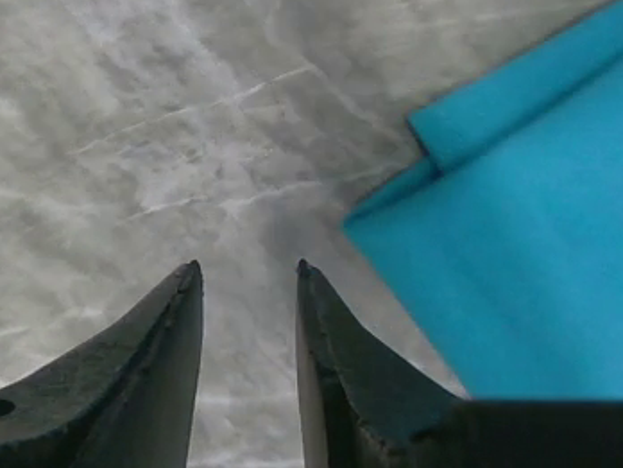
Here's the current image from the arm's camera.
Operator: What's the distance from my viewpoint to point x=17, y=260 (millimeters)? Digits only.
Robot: 193
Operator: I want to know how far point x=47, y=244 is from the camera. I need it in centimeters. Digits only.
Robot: 19.1
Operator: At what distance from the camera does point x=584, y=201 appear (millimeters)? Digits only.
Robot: 173
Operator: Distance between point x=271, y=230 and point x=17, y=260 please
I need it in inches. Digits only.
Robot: 2.8
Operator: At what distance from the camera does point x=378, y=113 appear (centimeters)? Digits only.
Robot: 17.8
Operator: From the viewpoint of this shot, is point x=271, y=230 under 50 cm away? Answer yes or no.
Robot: Yes.
